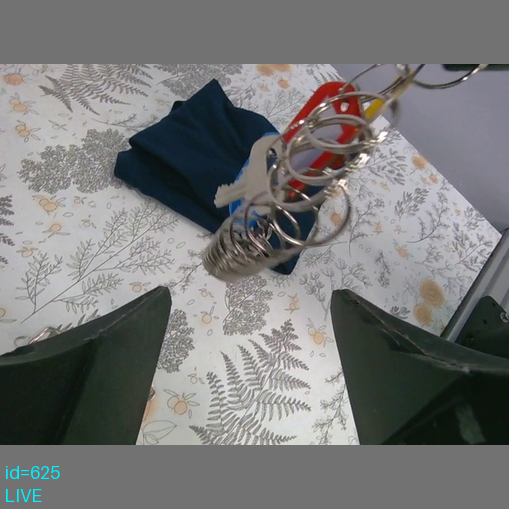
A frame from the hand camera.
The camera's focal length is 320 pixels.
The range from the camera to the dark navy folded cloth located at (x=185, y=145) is 0.36 meters.
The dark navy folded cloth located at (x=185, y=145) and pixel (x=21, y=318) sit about 0.23 meters from each other.
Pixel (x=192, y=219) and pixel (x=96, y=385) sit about 0.28 meters from each other.
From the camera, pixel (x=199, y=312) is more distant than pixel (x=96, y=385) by 0.23 meters.
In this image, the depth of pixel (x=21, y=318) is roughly 0.26 meters.
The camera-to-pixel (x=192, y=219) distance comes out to 0.35 meters.
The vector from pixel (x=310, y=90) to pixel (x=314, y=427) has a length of 0.51 meters.
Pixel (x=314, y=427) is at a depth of 0.30 meters.
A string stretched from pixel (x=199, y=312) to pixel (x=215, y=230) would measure 0.09 meters.
